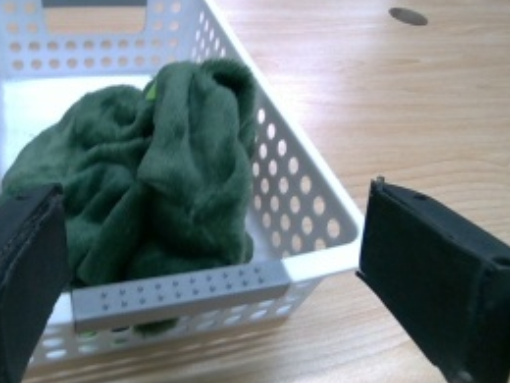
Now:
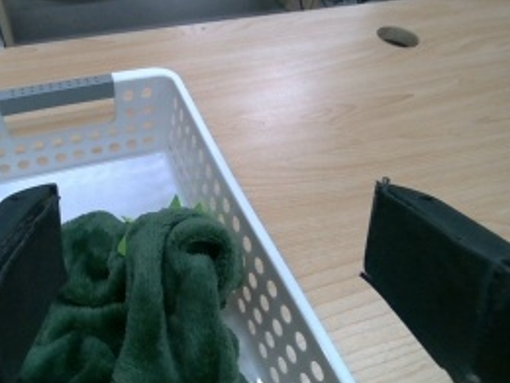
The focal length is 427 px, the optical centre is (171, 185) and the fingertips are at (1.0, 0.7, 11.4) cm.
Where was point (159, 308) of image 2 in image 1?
[185, 118]
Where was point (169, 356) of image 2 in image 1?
[190, 157]
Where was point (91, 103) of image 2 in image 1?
[124, 10]
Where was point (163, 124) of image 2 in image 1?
[187, 42]
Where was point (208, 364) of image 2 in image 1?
[226, 157]
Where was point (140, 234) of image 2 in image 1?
[171, 70]
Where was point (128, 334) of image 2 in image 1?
[156, 133]
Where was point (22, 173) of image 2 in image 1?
[52, 73]
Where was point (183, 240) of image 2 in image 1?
[211, 67]
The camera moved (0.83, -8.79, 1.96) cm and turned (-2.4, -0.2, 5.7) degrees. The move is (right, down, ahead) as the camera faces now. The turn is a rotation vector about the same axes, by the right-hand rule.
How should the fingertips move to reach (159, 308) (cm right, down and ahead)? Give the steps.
In image 1: (185, 118)
Lens distortion: small
Without the rotation = (185, 118) rotated by (2.4, 0.2, -5.7) degrees = (179, 98)
Disparity in y = 98 - 308 = -210 px
Pixels from centre = 98 - 185 = -87 px
Depth = (focal length * move down - pixels from centre * move ahead) / disparity = (427 * (-8.79) - (-87) * 1.96) / (-210) = (-3753.33 - (-170.52)) / (-210) = -3582.81 / (-210) = 17.1 cm
Right of the camera = (x - centre x) * depth / focal length = (159 - 171) * 17.1 / 427 = -0.5 cm
Down from the camera = (y - centre y) * depth / focal length = (308 - 185) * 17.1 / 427 = 4.9 cm
Offset = (right, down, depth) - fingertips = (-0.5, 4.9, 17.1) - (1.0, 0.7, 11.4) = (-1.5, 4.2, 5.7) cm
Is that point where the fingertips would close? no
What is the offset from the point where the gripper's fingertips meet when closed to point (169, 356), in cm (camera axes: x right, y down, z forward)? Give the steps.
In image 1: (190, 157)
Lens distortion: small
Without the rotation = (190, 157) rotated by (2.4, 0.2, -5.7) degrees = (188, 137)
Disparity in y = 137 - 356 = -219 px
Pixels from centre = 137 - 185 = -48 px
Depth = (focal length * move down - pixels from centre * move ahead) / disparity = (427 * (-8.79) - (-48) * 1.96) / (-219) = (-3753.33 - (-94.08)) / (-219) = -3659.25 / (-219) = 16.7 cm
Right of the camera = (x - centre x) * depth / focal length = (169 - 171) * 16.7 / 427 = -0.1 cm
Down from the camera = (y - centre y) * depth / focal length = (356 - 185) * 16.7 / 427 = 6.7 cm
Offset = (right, down, depth) - fingertips = (-0.1, 6.7, 16.7) - (1.0, 0.7, 11.4) = (-1.1, 6.0, 5.3) cm
Is that point where the fingertips would close? no
